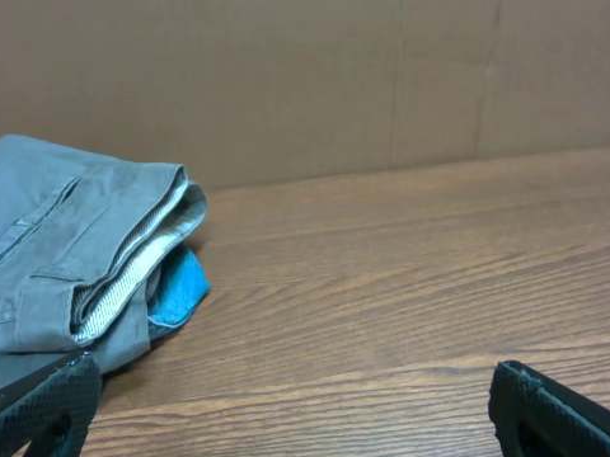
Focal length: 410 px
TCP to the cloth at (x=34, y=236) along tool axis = 0.226 metres.
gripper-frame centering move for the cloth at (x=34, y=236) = 0.214 metres to the left / 0.080 metres down.
